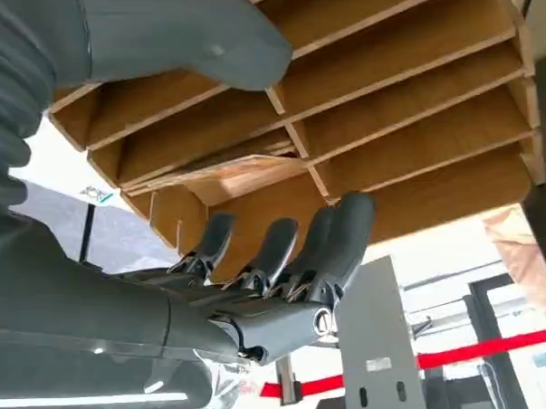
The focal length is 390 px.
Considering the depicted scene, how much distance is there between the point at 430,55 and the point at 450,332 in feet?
12.581

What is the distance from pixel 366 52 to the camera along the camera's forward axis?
17.3cm

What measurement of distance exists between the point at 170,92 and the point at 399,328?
1.025 metres

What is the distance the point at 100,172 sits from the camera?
20.8cm

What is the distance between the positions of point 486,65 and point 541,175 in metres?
0.064

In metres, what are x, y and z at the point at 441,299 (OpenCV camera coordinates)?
(1.427, 0.810, 3.234)

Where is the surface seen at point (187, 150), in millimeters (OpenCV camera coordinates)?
(-42, -27, 199)

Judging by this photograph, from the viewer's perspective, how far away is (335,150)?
7.26 inches

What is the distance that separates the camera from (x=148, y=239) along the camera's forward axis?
2.051 meters

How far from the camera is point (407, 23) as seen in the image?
168 millimetres

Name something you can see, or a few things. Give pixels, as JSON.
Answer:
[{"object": "thin tan card", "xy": [217, 171]}]

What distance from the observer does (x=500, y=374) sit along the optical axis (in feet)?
9.103

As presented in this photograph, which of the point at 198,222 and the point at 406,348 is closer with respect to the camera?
the point at 198,222

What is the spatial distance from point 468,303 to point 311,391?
92.23 inches

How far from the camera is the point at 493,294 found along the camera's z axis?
10.277ft

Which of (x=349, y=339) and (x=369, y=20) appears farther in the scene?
(x=349, y=339)

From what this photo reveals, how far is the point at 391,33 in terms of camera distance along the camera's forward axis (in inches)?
6.70
